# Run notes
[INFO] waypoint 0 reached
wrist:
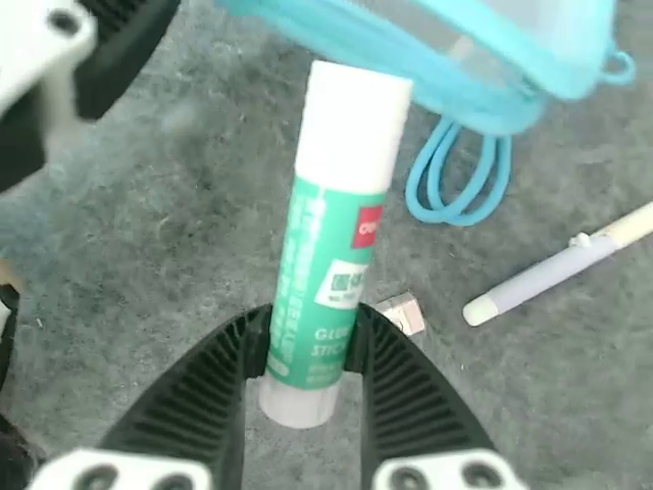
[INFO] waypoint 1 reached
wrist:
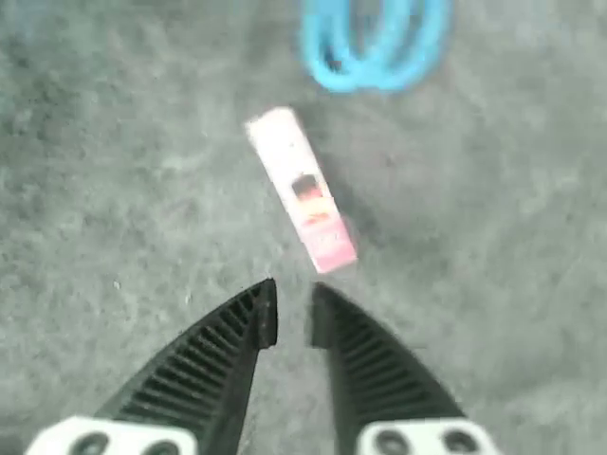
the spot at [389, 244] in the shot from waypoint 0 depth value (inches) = 9
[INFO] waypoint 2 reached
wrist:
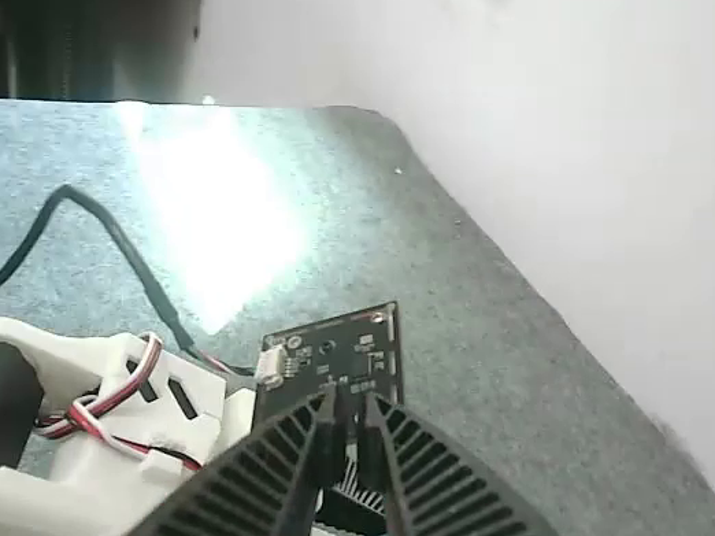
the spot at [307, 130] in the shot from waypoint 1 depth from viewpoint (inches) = 6
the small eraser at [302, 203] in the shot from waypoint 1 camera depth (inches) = 6
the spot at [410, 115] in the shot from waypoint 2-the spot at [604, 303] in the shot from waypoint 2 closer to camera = spot at [604, 303] in the shot from waypoint 2
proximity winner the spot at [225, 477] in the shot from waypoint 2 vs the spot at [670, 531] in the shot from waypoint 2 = spot at [225, 477] in the shot from waypoint 2
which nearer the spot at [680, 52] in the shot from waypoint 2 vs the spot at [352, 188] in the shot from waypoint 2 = spot at [680, 52] in the shot from waypoint 2
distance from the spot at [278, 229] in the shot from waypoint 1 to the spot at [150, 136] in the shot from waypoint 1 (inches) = 2
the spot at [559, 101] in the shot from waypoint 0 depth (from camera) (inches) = 9
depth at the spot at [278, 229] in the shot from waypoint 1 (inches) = 7
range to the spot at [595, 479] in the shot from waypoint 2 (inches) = 18
